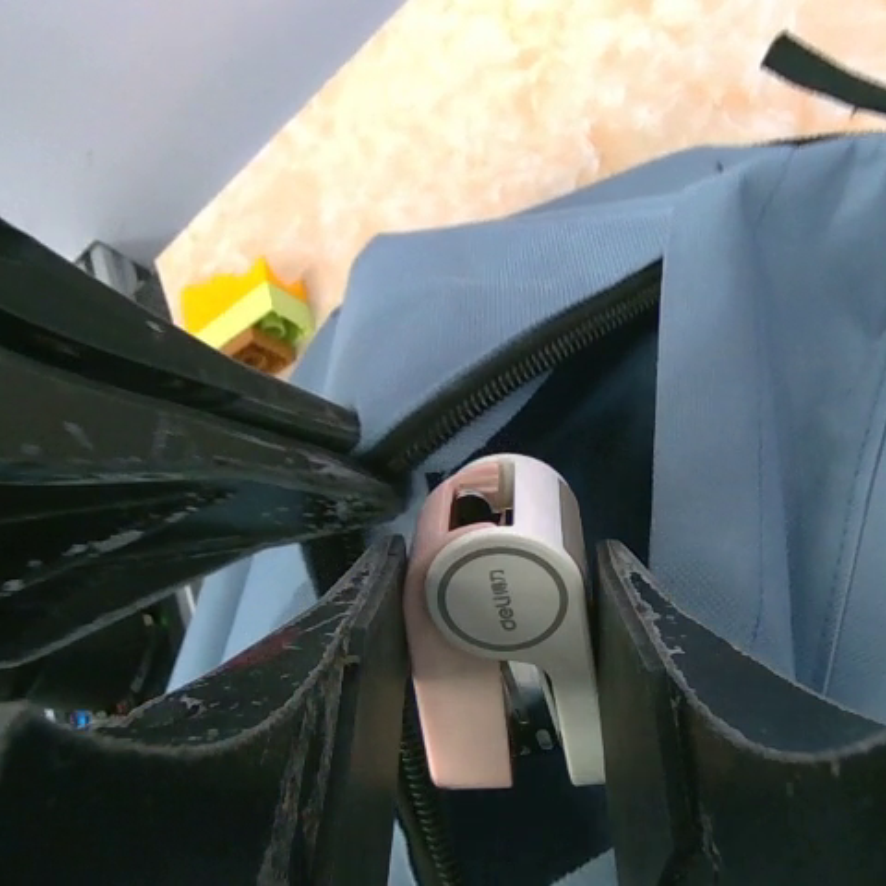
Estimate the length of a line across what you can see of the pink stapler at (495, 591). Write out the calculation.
Actual size ≈ 5.4 cm
Endpoints: (483, 461), (511, 760)
Size in the image = √((511 − 483)² + (760 − 461)²) = 300 px
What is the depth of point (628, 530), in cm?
17.4
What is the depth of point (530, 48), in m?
0.413
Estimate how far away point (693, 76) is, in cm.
35.8
